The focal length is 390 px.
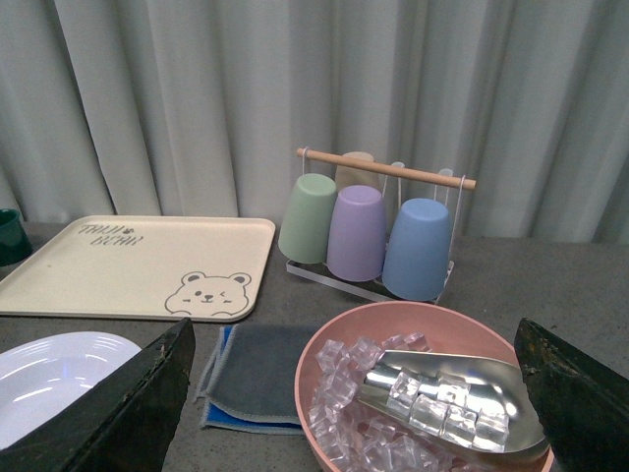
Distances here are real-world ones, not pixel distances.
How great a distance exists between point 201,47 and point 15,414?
20.04 inches

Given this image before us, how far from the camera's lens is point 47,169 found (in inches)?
27.00

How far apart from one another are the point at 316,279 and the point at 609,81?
0.533 meters

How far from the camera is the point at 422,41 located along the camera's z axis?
0.589 m

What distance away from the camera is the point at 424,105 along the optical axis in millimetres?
644

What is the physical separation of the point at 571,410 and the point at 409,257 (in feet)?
1.208

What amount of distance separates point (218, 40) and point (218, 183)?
0.755 ft

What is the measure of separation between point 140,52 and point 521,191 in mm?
666

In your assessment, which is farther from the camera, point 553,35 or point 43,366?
point 553,35

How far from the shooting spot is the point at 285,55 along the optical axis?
56.4 cm

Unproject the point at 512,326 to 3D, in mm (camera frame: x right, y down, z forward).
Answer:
(258, 113, 509)

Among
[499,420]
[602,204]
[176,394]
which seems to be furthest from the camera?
[602,204]

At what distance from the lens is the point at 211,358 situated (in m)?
0.453

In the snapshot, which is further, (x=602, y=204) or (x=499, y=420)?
(x=602, y=204)

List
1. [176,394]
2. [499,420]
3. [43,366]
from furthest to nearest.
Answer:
[43,366], [499,420], [176,394]

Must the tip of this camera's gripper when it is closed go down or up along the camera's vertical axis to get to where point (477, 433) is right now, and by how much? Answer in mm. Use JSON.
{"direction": "down", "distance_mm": 119}

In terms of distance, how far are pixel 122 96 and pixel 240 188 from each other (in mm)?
237

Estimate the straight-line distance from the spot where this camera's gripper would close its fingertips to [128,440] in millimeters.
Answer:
53

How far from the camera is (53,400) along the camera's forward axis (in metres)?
0.406

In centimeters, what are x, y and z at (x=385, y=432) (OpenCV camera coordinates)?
(5.8, 15.7, 31.9)

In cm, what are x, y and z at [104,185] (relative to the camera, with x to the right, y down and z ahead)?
(-38.6, -10.2, 71.4)

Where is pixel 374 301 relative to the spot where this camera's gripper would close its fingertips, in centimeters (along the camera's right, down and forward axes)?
(7.6, 6.2, 44.7)

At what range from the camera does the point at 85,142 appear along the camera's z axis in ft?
2.177

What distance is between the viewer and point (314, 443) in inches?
10.88

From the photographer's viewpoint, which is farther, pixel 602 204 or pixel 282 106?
pixel 602 204

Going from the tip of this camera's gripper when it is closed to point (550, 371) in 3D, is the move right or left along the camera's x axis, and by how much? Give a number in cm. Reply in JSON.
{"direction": "right", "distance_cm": 4.5}

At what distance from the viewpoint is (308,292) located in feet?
1.869
